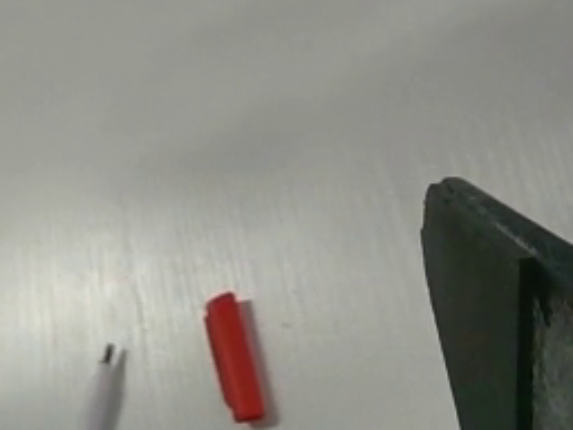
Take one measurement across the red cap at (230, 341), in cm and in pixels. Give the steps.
Physical span ≈ 4.1 cm
Edge pixels: (219, 297), (250, 421)
Span in the image = √((250 − 219)² + (421 − 297)²) = 128 px
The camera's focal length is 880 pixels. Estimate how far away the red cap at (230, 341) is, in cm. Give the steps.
Depth = focal length × physical span ÷ span in the image = 880 × 4.1 ÷ 128 = 28.2 cm
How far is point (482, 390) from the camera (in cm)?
11.6
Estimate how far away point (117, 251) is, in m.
0.336
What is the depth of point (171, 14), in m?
0.368
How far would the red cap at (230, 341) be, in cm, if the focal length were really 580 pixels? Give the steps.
Depth = focal length × physical span ÷ span in the image = 580 × 4.1 ÷ 128 = 18.6 cm
